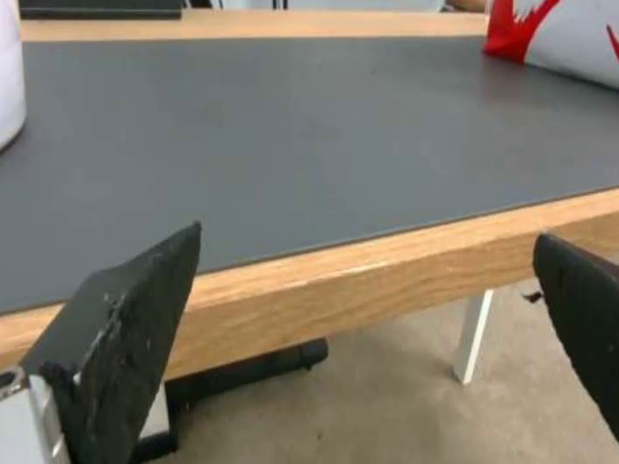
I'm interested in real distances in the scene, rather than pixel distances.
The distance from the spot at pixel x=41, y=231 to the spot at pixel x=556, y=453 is 120.4cm.
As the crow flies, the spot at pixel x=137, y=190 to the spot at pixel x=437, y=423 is 107.1cm.
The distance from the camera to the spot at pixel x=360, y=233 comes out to 18.9cm.
